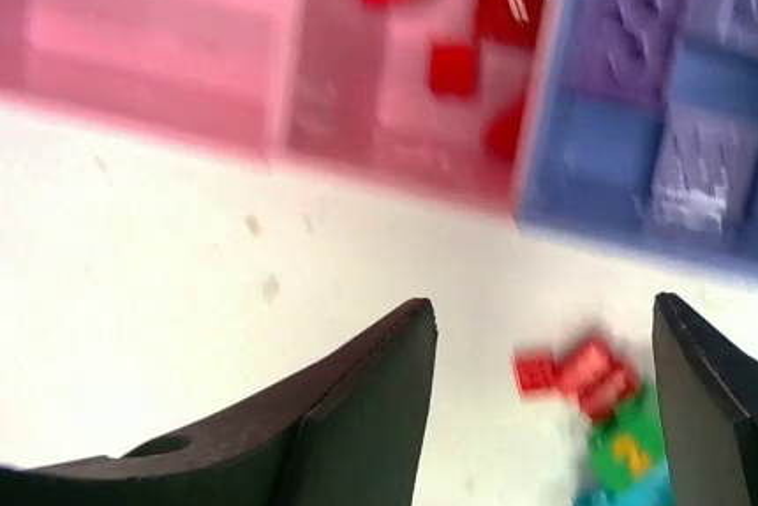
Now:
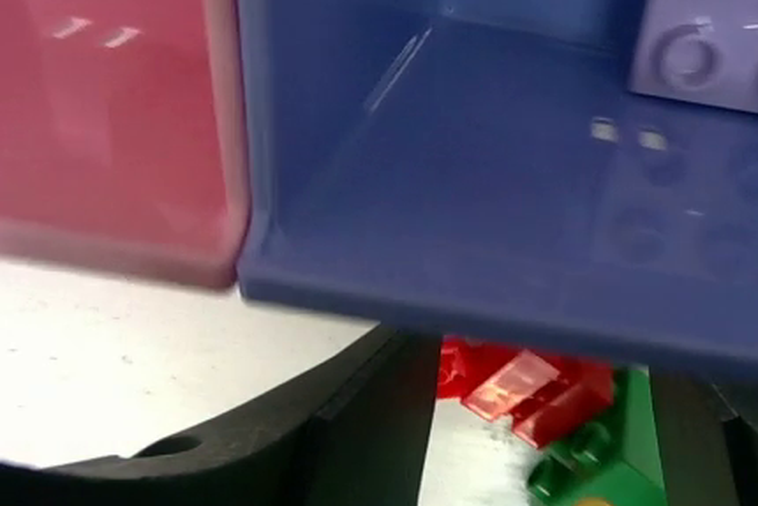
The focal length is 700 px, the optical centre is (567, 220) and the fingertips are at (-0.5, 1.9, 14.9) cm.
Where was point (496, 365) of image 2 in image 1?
[571, 362]
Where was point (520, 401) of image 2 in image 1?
[584, 388]
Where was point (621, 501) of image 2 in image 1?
[641, 443]
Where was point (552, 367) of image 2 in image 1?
[604, 364]
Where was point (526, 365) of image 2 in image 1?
[588, 363]
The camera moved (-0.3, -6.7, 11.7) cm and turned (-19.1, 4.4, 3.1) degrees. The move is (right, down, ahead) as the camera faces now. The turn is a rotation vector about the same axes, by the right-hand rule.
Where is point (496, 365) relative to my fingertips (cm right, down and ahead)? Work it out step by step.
Same point in image 1: (571, 362)
Lens distortion: small
Without the rotation = (571, 362) rotated by (19.1, -4.4, -3.1) degrees = (518, 127)
Parallax in y = 127 − 365 = -238 px
Pixels from centre = 127 − 220 = -93 px
Depth = (focal length × move down − pixels from centre × move ahead) / parallax = (700 × (-6.7) − (-93) × 11.7) / (-238) = (-4690 − (-1088.1)) / (-238) = -3601.9 / (-238) = 15.1 cm
Right of the camera = (x − centre x) × depth / focal length = (496 − 567) × 15.1 / 700 = -1.5 cm
Down from the camera = (y − centre y) × depth / focal length = (365 − 220) × 15.1 / 700 = 3.1 cm
From the fingertips = (right, down, depth) − fingertips = (-1.5, 3.1, 15.1) − (-0.5, 1.9, 14.9) = (-1.0, 1.2, 0.2) cm
Would the fingertips close on that exact spot? yes
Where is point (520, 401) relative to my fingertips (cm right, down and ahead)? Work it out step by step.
Same point in image 1: (584, 388)
Lens distortion: small
Without the rotation = (584, 388) rotated by (19.1, -4.4, -3.1) degrees = (533, 152)
Parallax in y = 152 − 401 = -249 px
Pixels from centre = 152 − 220 = -68 px
Depth = (focal length × move down − pixels from centre × move ahead) / parallax = (700 × (-6.7) − (-68) × 11.7) / (-249) = (-4690 − (-795.6)) / (-249) = -3894.4 / (-249) = 15.6 cm
Right of the camera = (x − centre x) × depth / focal length = (520 − 567) × 15.6 / 700 = -1.0 cm
Down from the camera = (y − centre y) × depth / focal length = (401 − 220) × 15.6 / 700 = 4.0 cm
From the fingertips = (right, down, depth) − fingertips = (-1.0, 4.0, 15.6) − (-0.5, 1.9, 14.9) = (-0.5, 2.1, 0.7) cm
Would the fingertips close on that exact spot? no
